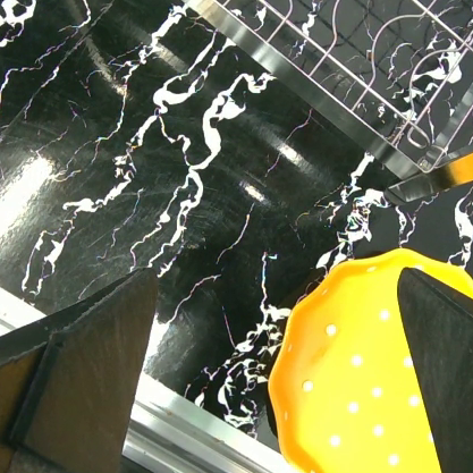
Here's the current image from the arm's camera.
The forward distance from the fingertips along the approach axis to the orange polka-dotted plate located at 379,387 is 0.039 m.
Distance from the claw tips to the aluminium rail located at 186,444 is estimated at 0.234 m.
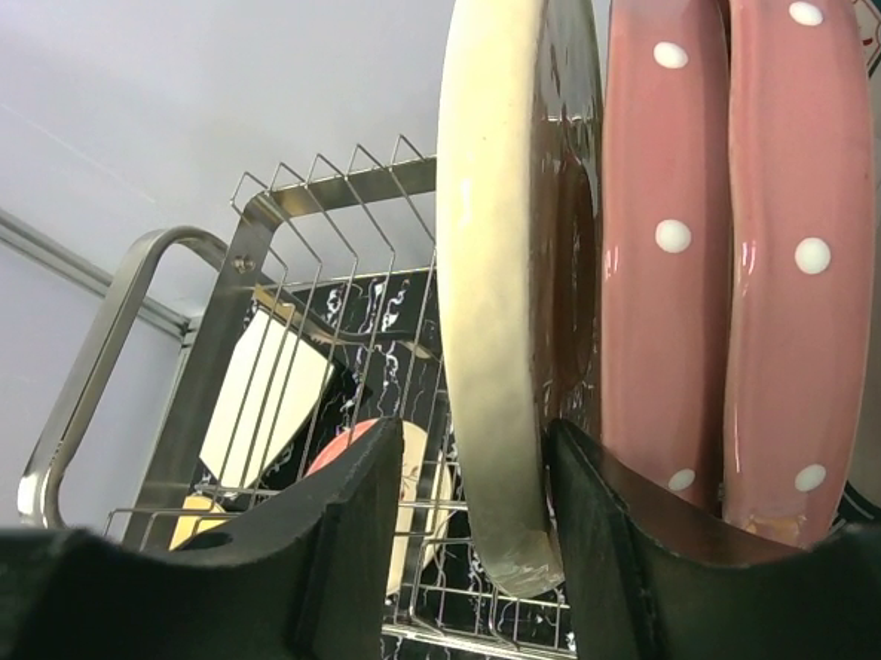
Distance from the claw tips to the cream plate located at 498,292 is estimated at 0.056 m.
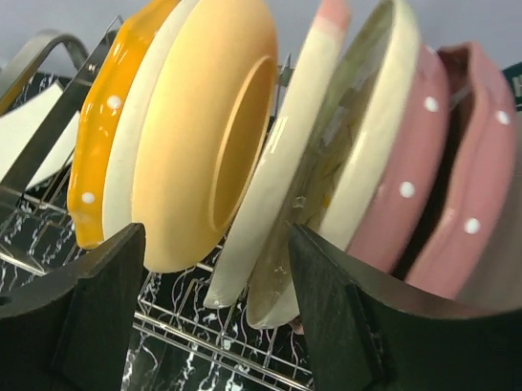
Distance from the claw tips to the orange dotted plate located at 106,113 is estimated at 0.086 m.
